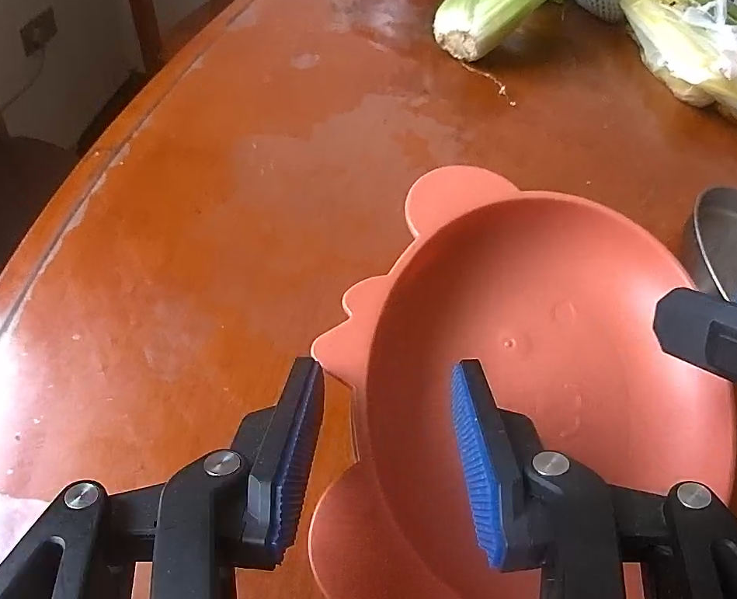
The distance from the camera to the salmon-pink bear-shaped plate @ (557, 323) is 17.1 cm.
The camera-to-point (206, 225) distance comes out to 19.1 cm.
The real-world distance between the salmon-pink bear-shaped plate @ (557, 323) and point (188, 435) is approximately 13.6 cm.
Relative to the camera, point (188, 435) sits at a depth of 14.5 cm.
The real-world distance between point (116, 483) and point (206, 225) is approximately 10.9 cm.
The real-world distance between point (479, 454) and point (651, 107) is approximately 35.5 cm.
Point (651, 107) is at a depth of 31.3 cm.
